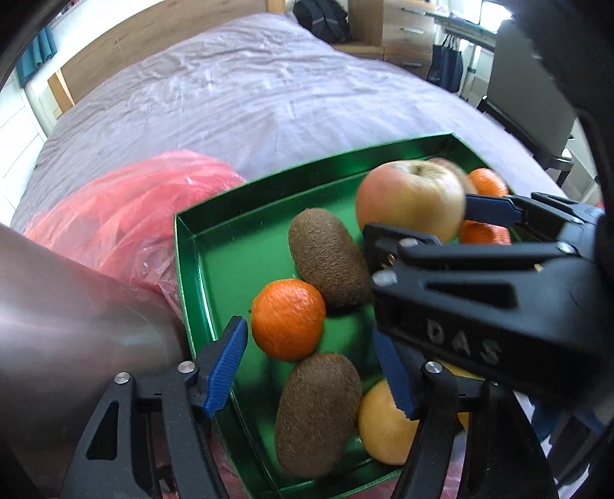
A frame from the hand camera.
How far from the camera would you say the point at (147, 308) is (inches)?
roughly 4.6 inches
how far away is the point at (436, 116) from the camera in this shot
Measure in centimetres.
roughly 26.3 centimetres
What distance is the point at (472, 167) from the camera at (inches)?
roughly 7.8 inches
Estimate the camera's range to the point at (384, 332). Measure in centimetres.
roughly 6.8 centimetres
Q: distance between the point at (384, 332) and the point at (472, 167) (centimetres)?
roughly 23.8 centimetres
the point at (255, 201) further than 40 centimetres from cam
no
